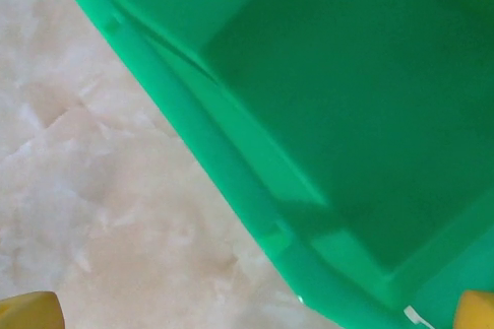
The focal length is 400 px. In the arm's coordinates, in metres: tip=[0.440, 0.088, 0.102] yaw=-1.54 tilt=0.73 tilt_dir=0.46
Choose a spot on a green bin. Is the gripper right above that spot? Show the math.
Green bin: pixel (366, 74)
Where the gripper would land: (328, 279)
Error right in the picture ≈ 0.022 m
Error up in the picture ≈ 0.089 m
Picture right, in the arm's axes = (cos(yaw), sin(yaw)) = (cos(-1.54), sin(-1.54)) = (0.031, -1.000)
Picture up, in the arm's axes = (-sin(yaw), cos(yaw)) = (1.000, 0.031)
Move = error right × picture right + error up × picture up = 0.022 × (0.031, -1.000) + 0.089 × (1.000, 0.031) = (0.090, -0.019) m
New position = tip + move = (0.440, 0.088) + (0.090, -0.019) = (0.530, 0.069) m
Distance to move = √(0.090² + (-0.019)²) = 0.092 m
Lined up (within 0.02 m)? 0.092 ≥ 0.02, so no
